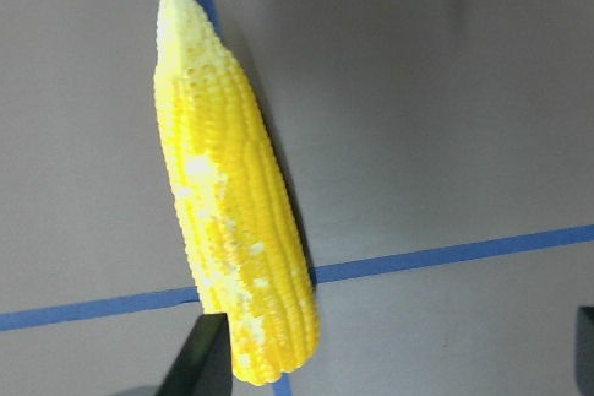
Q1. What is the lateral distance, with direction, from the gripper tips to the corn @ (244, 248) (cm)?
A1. Left: 6.2 centimetres

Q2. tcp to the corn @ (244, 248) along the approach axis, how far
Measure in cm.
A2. Roughly 8.8 centimetres

